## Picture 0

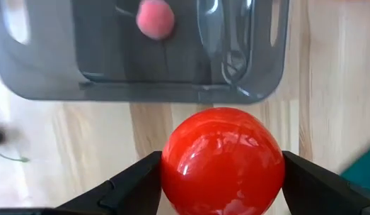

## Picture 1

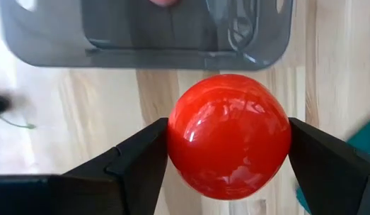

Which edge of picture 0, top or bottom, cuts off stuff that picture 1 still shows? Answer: Bottom
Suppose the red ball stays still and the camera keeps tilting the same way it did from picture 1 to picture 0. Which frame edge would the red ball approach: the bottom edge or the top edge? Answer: The bottom edge
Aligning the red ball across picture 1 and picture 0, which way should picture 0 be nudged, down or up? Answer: Up
